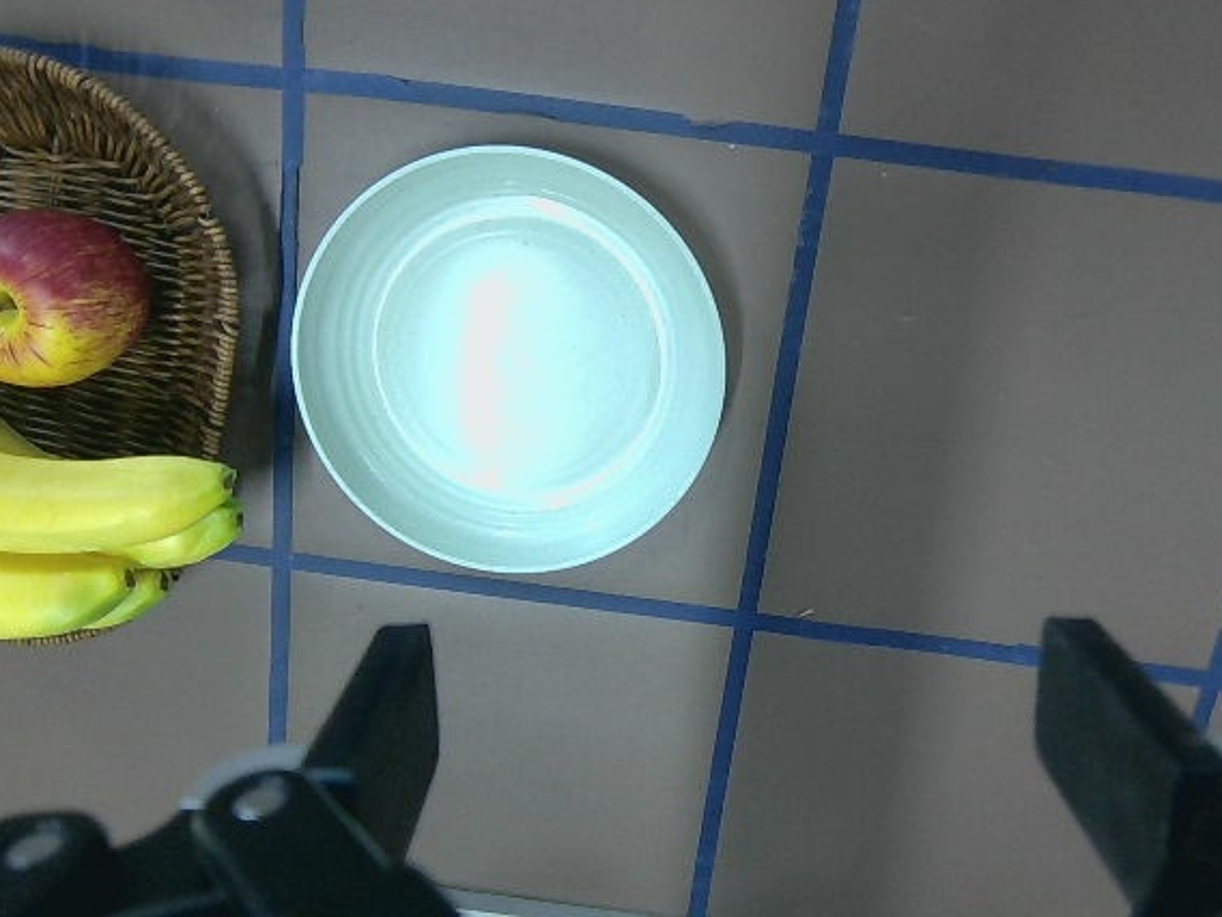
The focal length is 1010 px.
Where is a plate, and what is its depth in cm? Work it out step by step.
Position in the image: (510, 358)
Endpoints: (291, 359), (726, 359)
Size in pixels = 726 − 291 = 435 px
Actual size ≈ 19.7 cm
Depth = focal length × actual size ÷ size in pixels = 1010 × 19.7 ÷ 435 = 45.7 cm
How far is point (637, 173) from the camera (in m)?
0.453
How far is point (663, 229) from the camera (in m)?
0.437
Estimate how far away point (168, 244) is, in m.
0.464
